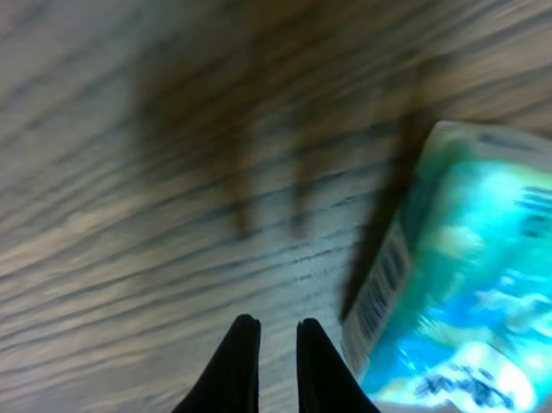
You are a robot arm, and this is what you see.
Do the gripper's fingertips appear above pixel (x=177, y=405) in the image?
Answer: Yes.
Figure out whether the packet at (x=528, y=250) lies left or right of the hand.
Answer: The answer is right.
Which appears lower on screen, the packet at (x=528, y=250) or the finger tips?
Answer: The finger tips are lower in the shot.
